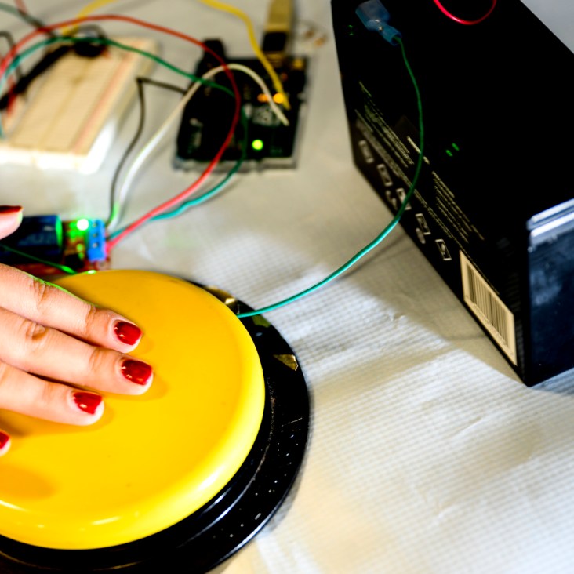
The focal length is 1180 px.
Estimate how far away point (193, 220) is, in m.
0.505
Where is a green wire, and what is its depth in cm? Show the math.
Location: (386, 229)
Endpoints: (256, 314), (419, 94)
Span in the image = sqrt((419 - 256)^2 + (314 - 94)^2) = 274 px
Physical span ≈ 10.7 cm
Depth = focal length * physical span / span in the image = 1180 * 10.7 / 274 = 46.1 cm
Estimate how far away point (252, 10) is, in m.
0.581
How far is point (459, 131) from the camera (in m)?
0.410
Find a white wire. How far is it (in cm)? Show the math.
Location: (173, 118)
Endpoints: (106, 226), (256, 73)
Span in the image = sqrt((256 - 106)^2 + (226 - 73)^2) = 214 px
Physical span ≈ 9.6 cm
Depth = focal length * physical span / span in the image = 1180 * 9.6 / 214 = 52.9 cm
